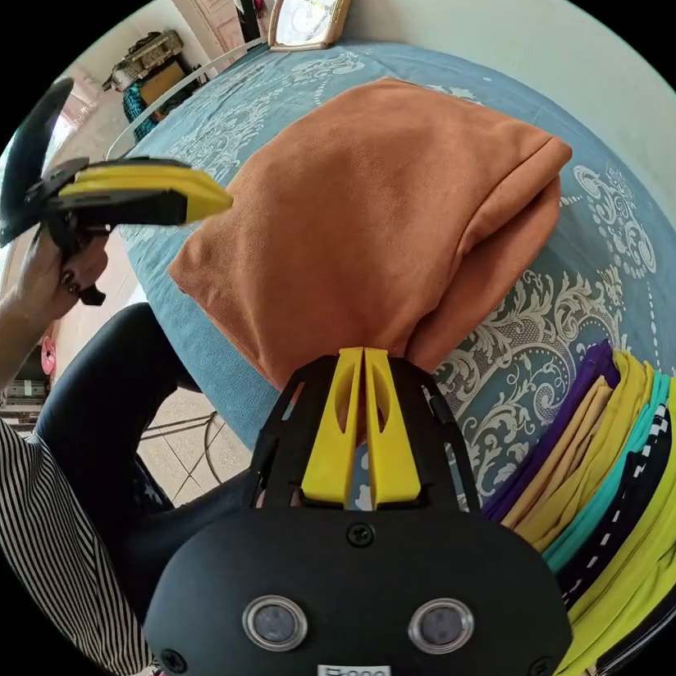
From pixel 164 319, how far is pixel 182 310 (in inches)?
1.68

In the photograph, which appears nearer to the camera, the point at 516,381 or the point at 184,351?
the point at 516,381

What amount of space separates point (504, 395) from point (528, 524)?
140mm

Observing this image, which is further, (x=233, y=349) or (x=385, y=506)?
(x=233, y=349)

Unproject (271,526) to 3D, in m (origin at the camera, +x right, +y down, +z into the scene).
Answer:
(-0.017, 0.045, 0.043)

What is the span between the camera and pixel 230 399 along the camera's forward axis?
0.775ft

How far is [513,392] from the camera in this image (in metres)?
0.187

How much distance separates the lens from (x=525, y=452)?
0.172 m

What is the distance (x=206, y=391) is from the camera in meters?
0.246

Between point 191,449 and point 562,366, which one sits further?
point 191,449

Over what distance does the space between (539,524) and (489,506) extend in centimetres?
5.9

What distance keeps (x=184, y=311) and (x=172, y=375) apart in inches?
5.38

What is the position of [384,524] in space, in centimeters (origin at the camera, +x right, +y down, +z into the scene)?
(1.0, 4.4, 4.2)

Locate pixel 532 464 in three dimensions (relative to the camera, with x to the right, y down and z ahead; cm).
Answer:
(19.5, 12.5, 15.5)

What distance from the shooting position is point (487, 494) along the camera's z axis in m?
0.170

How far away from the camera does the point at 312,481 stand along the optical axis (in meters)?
0.059

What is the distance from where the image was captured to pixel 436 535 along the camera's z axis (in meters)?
0.038

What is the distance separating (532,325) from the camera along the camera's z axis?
0.636 ft

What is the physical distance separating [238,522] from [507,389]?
0.245m

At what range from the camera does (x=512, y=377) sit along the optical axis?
19.0cm

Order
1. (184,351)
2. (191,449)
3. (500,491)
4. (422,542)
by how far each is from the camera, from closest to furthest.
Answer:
(422,542) → (500,491) → (184,351) → (191,449)

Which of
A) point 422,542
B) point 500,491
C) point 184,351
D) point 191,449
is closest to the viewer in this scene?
point 422,542

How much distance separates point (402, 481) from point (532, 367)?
0.227 metres
